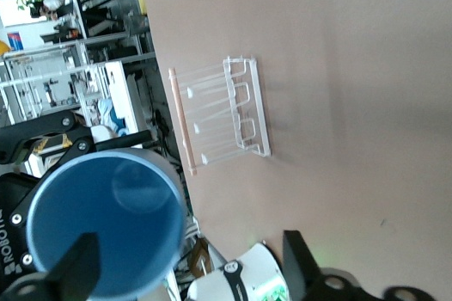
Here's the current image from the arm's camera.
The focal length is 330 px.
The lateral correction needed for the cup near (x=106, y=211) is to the left.
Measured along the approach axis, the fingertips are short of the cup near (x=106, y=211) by 38 mm.
